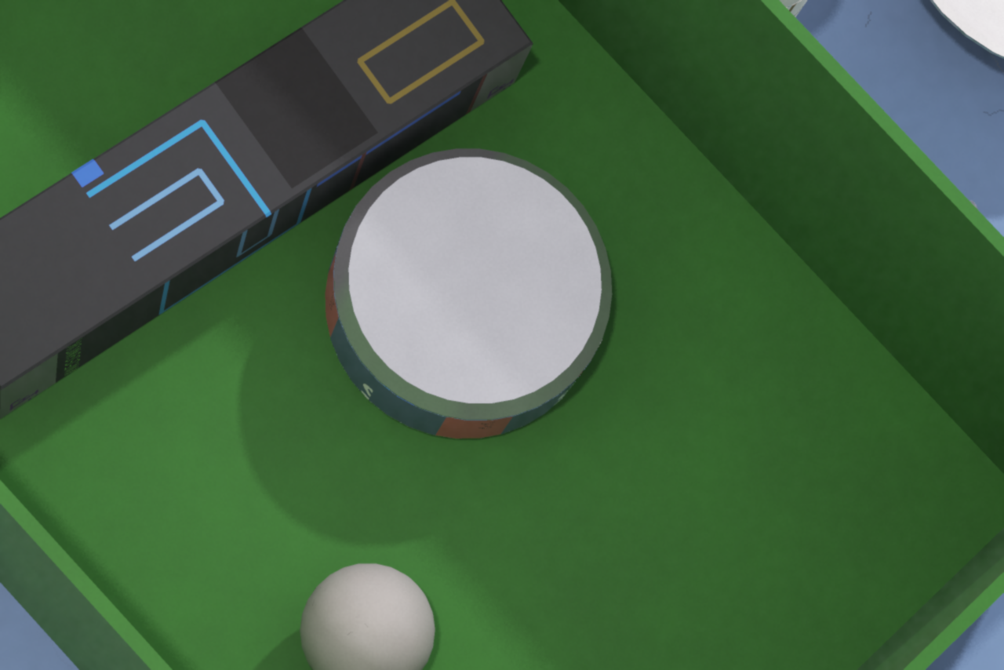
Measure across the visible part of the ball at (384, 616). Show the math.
True span ≈ 3.9 cm
Opposite edges: (301, 616), (433, 616)
Span in the image = 433 - 301 = 132 px
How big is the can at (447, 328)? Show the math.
True span ≈ 8.8 cm
Opposite edges: (397, 420), (537, 167)
Span in the image = √((537 - 397)² + (420 - 167)²) = 289 px
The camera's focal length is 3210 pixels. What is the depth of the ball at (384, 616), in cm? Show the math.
Depth = focal length × true span / span in the image = 3210 × 3.9 / 132 = 94.8 cm
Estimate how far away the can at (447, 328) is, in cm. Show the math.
Depth = focal length × true span / span in the image = 3210 × 8.8 / 289 = 97.7 cm
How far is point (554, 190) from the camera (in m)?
0.976
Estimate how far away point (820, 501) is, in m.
1.001
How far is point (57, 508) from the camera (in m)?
0.964
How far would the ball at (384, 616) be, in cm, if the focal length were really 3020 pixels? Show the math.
Depth = focal length × true span / span in the image = 3020 × 3.9 / 132 = 89.2 cm
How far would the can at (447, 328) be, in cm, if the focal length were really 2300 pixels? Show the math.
Depth = focal length × true span / span in the image = 2300 × 8.8 / 289 = 70.0 cm
